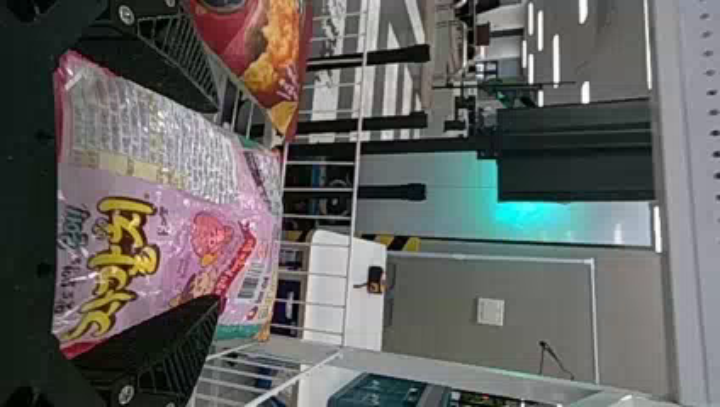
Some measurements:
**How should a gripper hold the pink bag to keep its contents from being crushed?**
Gently, with light pressure

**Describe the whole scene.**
The view is turned sideways, with black gripper fingers around a shiny pink snack bag with Korean writing. A red package with a picture of golden food is beside it, next to a white wire rack. Beyond are a white surface, a grey panel, a turquoise glow and a room with strip lights on the ceiling.

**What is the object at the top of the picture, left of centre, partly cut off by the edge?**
A red snack bag

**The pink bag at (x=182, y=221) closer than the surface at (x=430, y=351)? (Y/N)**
Y

